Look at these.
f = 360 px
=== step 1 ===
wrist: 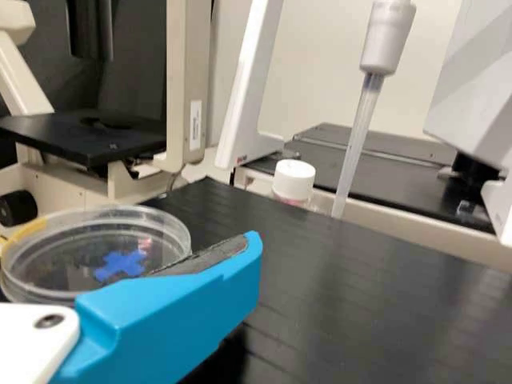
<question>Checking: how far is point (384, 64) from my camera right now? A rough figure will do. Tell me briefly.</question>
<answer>It's 32 centimeters away.</answer>
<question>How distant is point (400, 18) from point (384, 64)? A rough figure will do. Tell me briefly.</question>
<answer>4 centimeters or so.</answer>
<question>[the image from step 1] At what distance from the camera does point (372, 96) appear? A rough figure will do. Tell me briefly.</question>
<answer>About 34 centimeters.</answer>
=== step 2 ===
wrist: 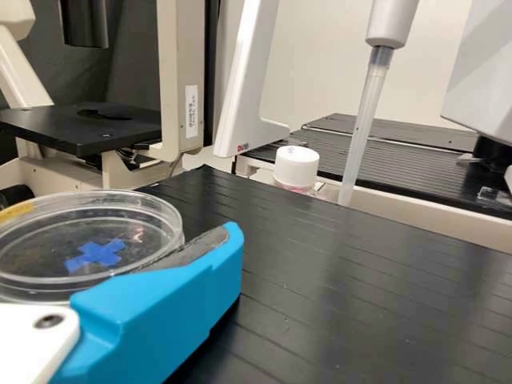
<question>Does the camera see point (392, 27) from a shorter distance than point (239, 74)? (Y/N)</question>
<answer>Y</answer>
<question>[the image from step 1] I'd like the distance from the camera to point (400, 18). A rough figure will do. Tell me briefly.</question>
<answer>Maybe 31 centimeters.</answer>
